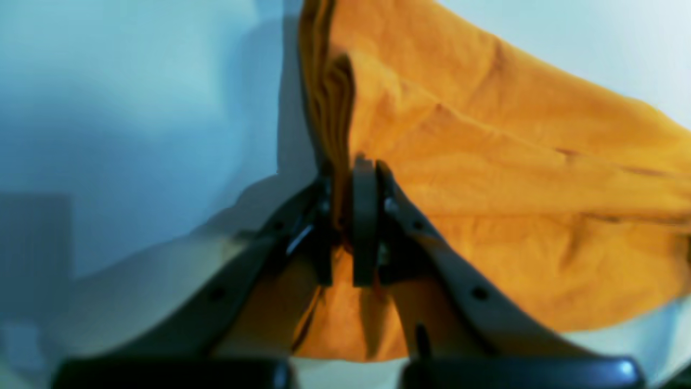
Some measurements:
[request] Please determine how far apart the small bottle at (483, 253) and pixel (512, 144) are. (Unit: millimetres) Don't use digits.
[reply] not visible
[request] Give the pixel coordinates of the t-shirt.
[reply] (486, 179)
